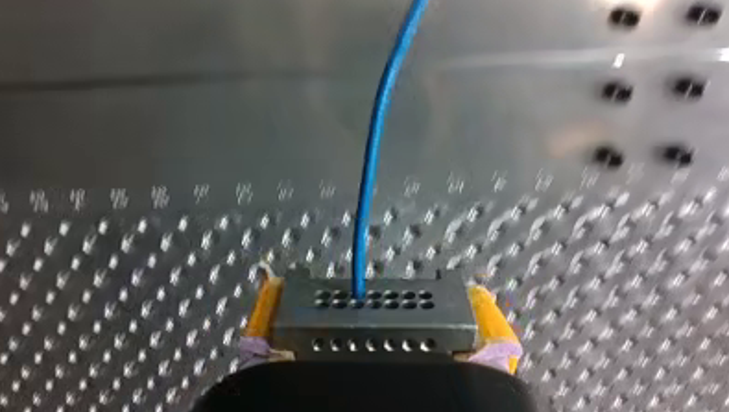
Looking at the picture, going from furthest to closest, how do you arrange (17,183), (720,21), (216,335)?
(216,335)
(17,183)
(720,21)

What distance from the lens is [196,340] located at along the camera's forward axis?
300 millimetres

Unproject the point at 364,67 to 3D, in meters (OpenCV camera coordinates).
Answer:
(0.000, -0.058, 0.235)

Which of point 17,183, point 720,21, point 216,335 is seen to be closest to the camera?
point 720,21

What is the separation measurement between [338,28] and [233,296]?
0.14 metres

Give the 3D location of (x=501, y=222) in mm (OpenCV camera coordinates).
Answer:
(65, 8, 262)

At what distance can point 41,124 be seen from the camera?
0.25m

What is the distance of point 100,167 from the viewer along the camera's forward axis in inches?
10.25

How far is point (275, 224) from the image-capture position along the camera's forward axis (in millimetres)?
268

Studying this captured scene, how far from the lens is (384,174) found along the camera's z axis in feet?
0.84

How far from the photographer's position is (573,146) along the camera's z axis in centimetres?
24.5

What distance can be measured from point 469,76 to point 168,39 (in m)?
0.13

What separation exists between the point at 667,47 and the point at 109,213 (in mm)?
258

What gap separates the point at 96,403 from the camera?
0.32 m

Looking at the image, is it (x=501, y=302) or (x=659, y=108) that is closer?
(x=659, y=108)

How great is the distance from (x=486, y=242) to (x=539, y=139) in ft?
0.18

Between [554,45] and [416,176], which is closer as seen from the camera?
[554,45]

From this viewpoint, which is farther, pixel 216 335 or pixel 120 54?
pixel 216 335

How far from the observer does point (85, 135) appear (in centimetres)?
25.4

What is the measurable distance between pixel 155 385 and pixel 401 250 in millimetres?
164

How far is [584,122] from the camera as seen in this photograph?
0.790 feet

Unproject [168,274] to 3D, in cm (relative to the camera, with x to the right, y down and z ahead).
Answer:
(-9.9, 3.5, 28.3)

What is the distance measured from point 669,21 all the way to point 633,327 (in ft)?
0.49
